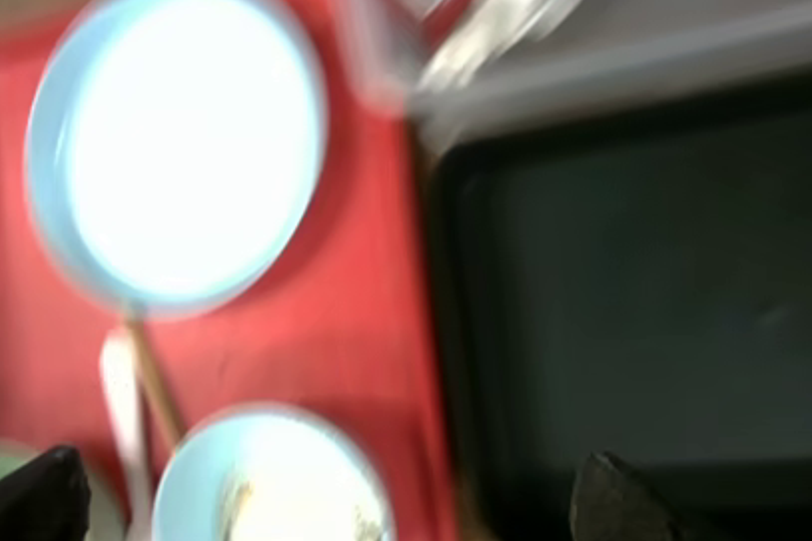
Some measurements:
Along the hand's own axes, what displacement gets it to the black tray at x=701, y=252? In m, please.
Right: 0.164 meters; down: 0.053 meters; forward: 0.187 meters.
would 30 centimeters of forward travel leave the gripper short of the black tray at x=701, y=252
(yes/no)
No.
